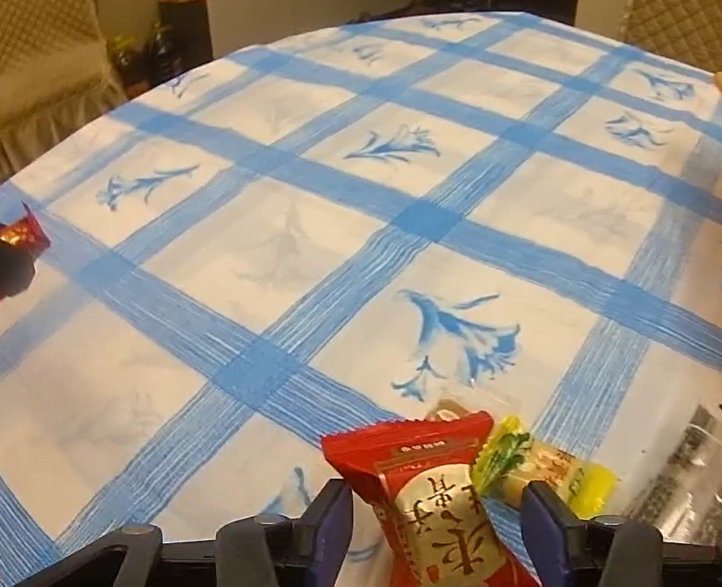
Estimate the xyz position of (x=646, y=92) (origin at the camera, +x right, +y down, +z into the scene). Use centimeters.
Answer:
(23.1, -17.4, 43.6)

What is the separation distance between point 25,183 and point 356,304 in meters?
0.278

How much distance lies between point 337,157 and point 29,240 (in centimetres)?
19.3

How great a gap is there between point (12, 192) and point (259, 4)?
205.3 centimetres

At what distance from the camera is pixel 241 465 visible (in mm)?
205

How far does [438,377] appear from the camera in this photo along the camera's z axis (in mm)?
229

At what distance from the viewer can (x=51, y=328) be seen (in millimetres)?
263

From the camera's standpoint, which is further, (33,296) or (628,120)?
(628,120)

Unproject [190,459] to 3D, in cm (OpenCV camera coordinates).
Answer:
(-6.4, 5.9, 20.7)

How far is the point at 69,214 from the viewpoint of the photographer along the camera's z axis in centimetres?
33.6

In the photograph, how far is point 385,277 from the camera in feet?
0.896

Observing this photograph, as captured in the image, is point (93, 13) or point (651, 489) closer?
point (651, 489)

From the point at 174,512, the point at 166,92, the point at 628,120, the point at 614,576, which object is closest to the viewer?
the point at 614,576

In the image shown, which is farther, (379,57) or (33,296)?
(379,57)

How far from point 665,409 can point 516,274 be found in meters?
0.095

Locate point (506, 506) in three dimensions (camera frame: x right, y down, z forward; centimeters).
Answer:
(4.8, 7.1, 18.5)

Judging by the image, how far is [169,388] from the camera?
0.765 feet

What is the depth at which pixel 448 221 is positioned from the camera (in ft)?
0.995

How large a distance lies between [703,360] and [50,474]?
27.6 centimetres

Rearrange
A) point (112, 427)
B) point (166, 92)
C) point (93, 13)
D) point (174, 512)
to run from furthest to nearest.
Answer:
point (93, 13) → point (166, 92) → point (112, 427) → point (174, 512)

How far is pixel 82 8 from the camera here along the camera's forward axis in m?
1.662

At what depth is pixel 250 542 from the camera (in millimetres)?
85

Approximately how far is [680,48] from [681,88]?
689 millimetres
